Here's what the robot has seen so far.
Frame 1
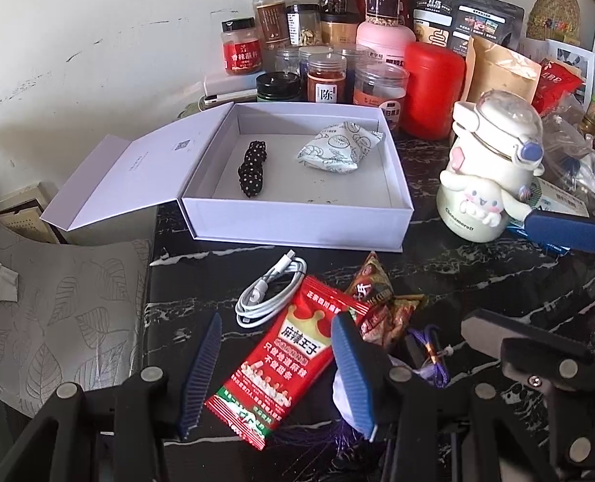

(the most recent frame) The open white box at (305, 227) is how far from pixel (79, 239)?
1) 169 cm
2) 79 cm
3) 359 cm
2
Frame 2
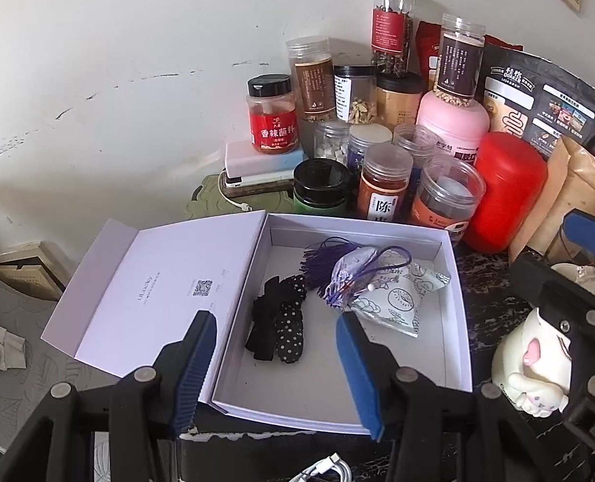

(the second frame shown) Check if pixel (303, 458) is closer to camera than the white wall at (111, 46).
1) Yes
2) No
1
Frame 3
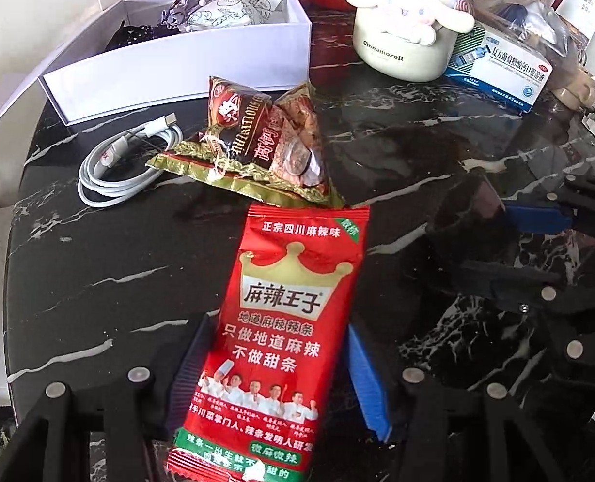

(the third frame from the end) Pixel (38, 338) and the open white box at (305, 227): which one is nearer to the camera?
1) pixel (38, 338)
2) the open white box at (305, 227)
2
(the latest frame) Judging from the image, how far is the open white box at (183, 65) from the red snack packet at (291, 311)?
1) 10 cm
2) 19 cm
2
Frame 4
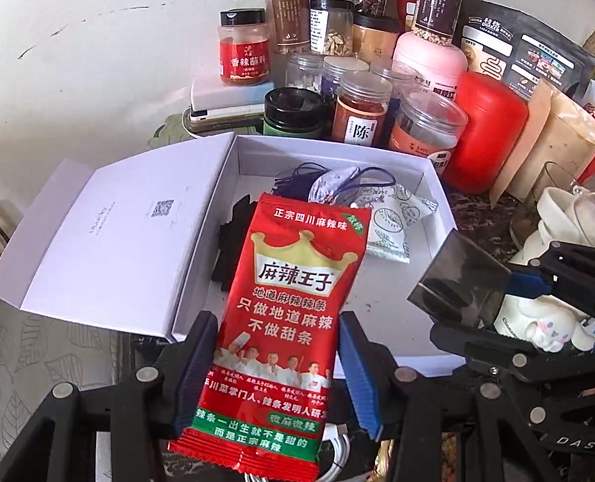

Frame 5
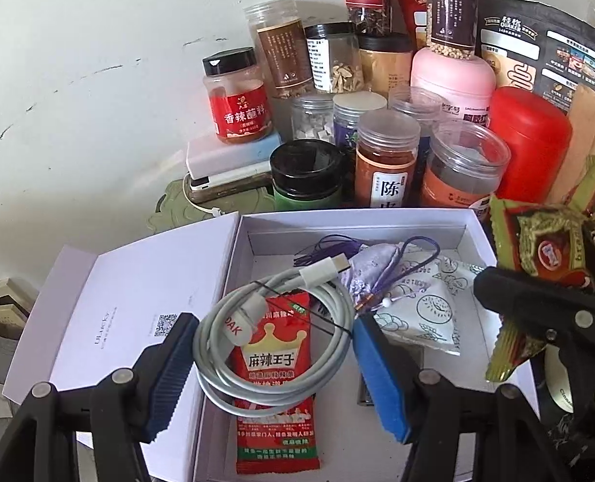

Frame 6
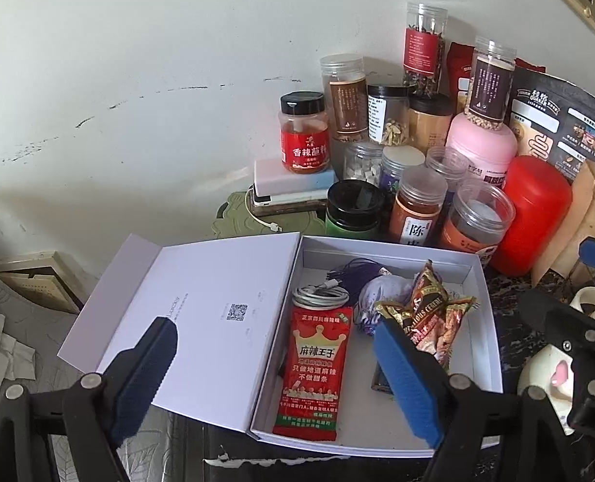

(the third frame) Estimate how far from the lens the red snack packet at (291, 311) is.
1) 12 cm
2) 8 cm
1
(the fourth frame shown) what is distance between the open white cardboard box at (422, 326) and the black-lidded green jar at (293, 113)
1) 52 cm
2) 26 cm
2
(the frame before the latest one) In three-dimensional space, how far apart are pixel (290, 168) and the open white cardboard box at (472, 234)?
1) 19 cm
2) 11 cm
1
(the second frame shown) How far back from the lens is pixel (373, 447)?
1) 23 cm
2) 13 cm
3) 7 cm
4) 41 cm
1
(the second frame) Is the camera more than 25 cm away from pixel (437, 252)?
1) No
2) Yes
2
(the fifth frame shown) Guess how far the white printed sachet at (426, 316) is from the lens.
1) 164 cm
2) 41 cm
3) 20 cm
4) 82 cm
3
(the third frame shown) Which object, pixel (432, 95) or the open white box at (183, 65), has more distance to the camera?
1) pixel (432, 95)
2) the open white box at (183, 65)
1
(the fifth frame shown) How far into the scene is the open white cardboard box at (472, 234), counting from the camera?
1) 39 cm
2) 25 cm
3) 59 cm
2
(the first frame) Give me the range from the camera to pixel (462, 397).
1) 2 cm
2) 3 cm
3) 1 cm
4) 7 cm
4
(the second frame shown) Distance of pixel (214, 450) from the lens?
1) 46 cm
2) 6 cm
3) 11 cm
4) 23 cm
4
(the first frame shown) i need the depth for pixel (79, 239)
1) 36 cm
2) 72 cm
2
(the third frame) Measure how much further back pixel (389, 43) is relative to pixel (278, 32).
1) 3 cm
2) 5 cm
1
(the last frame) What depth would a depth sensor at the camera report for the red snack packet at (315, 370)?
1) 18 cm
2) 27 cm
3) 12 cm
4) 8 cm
2
